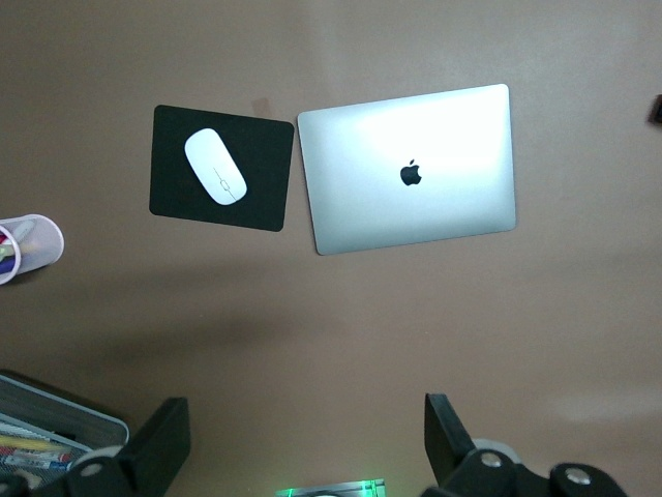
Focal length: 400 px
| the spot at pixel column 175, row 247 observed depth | 62.3 centimetres |
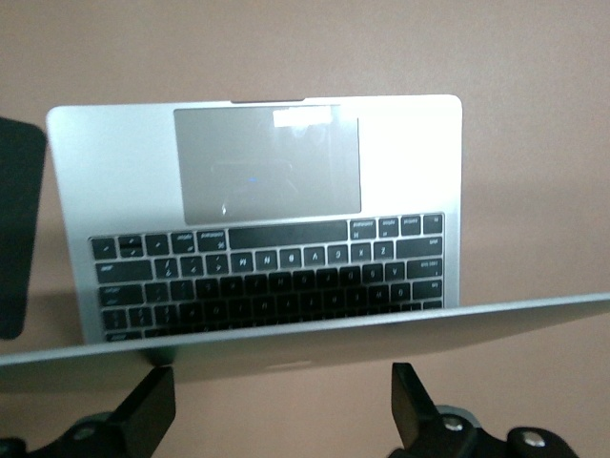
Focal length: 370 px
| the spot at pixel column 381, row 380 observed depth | 32.5 centimetres |
